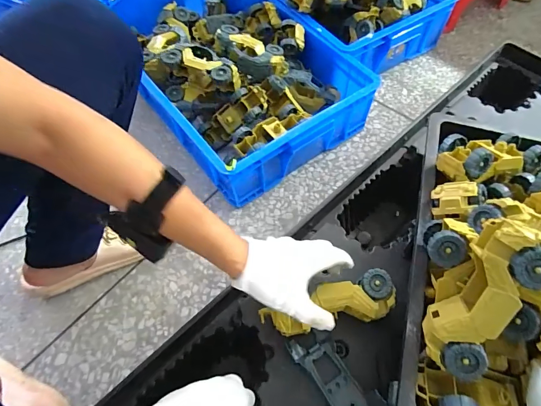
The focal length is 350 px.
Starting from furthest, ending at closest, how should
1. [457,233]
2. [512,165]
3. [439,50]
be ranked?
1. [439,50]
2. [512,165]
3. [457,233]

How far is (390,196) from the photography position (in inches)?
25.84

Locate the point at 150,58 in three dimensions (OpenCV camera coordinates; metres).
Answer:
(-0.241, -0.296, 0.730)

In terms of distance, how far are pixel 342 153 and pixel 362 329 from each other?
409mm

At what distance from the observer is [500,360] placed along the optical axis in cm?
36.4

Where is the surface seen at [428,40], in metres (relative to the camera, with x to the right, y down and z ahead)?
(0.410, -0.417, 0.866)

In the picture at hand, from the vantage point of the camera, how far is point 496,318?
307 millimetres

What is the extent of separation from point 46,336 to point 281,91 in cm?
60.9

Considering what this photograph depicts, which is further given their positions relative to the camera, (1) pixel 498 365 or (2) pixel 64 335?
(2) pixel 64 335

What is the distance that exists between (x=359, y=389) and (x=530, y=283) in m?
0.232

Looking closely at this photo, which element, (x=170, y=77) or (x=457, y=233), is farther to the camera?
(x=170, y=77)

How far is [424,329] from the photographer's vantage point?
35.2 centimetres

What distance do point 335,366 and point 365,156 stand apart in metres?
0.455

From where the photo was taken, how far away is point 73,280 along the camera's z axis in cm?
61.6

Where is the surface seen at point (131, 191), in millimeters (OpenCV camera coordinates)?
(-126, -10, 327)

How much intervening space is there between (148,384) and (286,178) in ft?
1.423

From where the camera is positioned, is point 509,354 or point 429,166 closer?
point 509,354

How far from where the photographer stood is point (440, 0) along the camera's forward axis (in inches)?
32.16

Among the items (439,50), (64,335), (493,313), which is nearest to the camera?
(493,313)

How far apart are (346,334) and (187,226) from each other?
0.265 meters

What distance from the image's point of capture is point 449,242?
355mm

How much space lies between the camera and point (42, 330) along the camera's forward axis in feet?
1.971

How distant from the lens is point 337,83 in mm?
765
